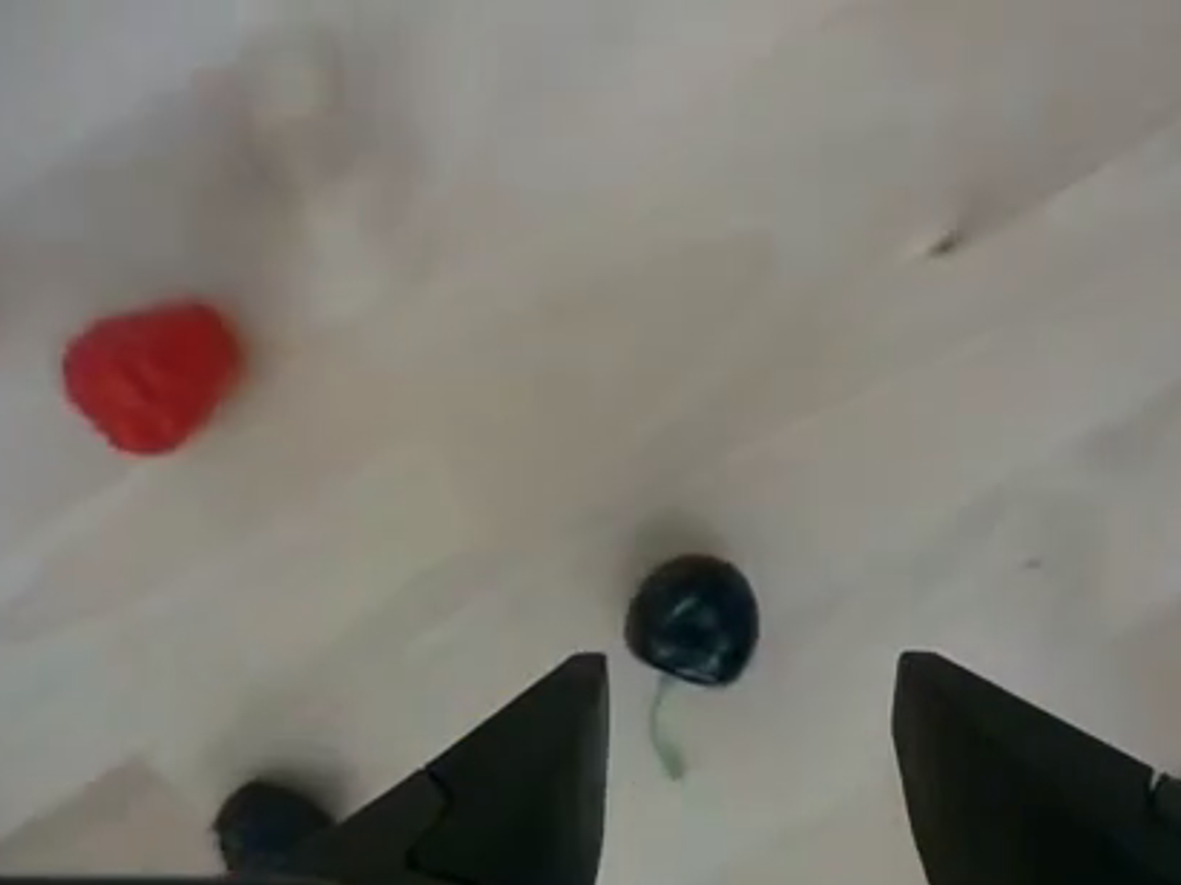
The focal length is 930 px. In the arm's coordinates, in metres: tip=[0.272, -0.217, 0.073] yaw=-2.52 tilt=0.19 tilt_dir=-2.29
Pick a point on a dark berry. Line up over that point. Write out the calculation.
Dark berry: pixel (693, 622)
Where the gripper would land: (621, 502)
Gap right in the image ≈ 0.011 m
Gap up in the image ≈ -0.022 m
Image right, in the arm's axes = (cos(yaw), sin(yaw)) = (cos(-2.52), sin(-2.52)) = (-0.813, -0.582)
Image up, in the arm's axes = (-sin(yaw), cos(yaw)) = (0.582, -0.813)
Move = gap right · image right + gap up · image up = 0.011 · (-0.813, -0.582) + (-0.022) · (0.582, -0.813) = (-0.022, 0.011) m
New position = tip + move = (0.272, -0.217) + (-0.022, 0.011) = (0.250, -0.206) m
Distance to move = √((-0.022)² + 0.011²) = 0.025 m
Already lined up (within 0.02 m)? 0.025 ≥ 0.02, so no
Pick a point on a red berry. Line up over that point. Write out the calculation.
Red berry: pixel (150, 374)
Where the gripper would land: (621, 502)
Gap right in the image ≈ -0.084 m
Gap up in the image ≈ 0.028 m
Image right, in the arm's axes = (cos(yaw), sin(yaw)) = (cos(-2.52), sin(-2.52)) = (-0.813, -0.582)
Image up, in the arm's axes = (-sin(yaw), cos(yaw)) = (0.582, -0.813)
Move = gap right · image right + gap up · image up = -0.084 · (-0.813, -0.582) + 0.028 · (0.582, -0.813) = (0.085, 0.026) m
New position = tip + move = (0.272, -0.217) + (0.085, 0.026) = (0.357, -0.191) m
Distance to move = √(0.085² + 0.026²) = 0.089 m
Already lined up (within 0.02 m)? 0.089 ≥ 0.02, so no
